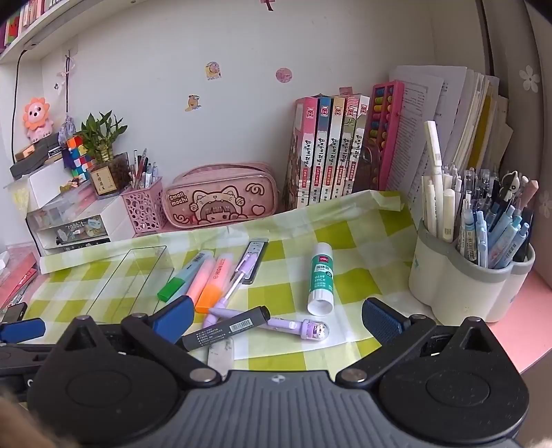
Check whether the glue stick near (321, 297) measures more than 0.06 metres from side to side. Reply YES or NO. NO
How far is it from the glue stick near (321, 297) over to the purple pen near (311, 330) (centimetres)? 3.9 centimetres
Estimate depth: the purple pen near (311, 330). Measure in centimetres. 24.6 centimetres
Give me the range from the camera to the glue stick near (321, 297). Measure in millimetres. 270 millimetres
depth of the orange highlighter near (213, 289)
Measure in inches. 12.5 inches
